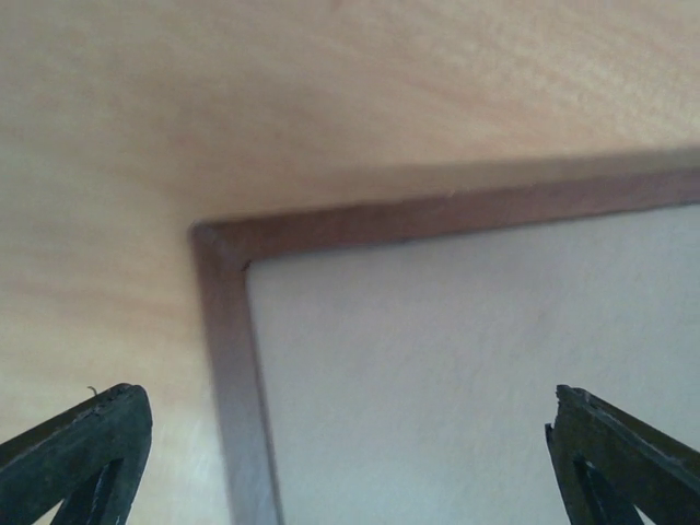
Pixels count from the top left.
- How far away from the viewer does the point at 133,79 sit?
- Maybe 5.7 inches.
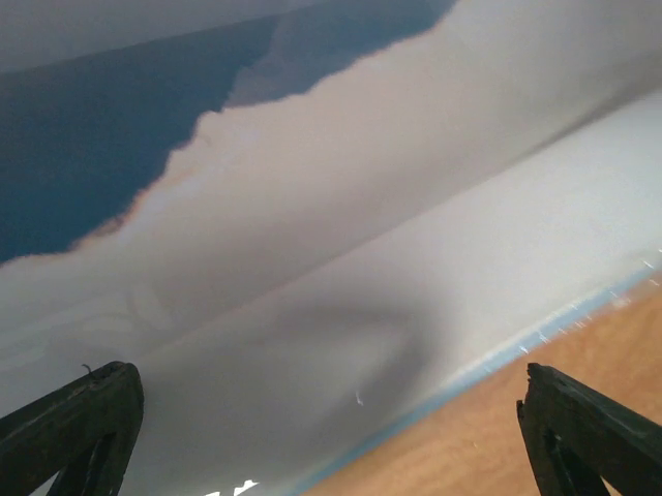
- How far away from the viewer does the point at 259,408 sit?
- Maybe 4.3 inches.
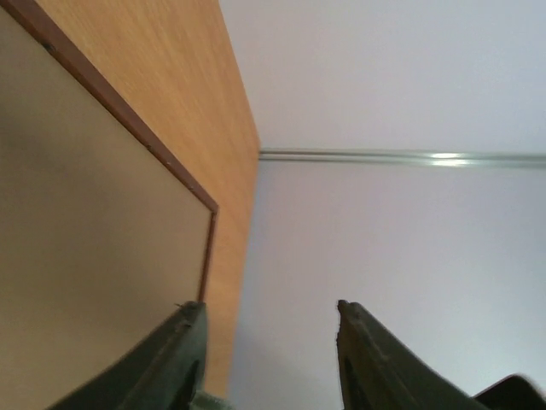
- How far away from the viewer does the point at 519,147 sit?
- Maybe 31.6 inches.
